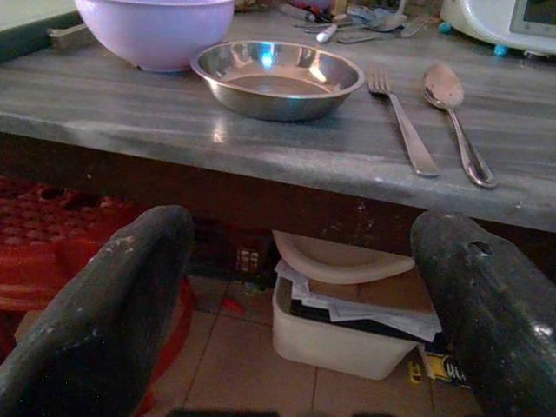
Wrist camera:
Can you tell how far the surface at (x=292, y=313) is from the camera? 68.4 centimetres
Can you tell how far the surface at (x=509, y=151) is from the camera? 27.4 centimetres
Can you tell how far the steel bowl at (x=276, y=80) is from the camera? 32.3 centimetres
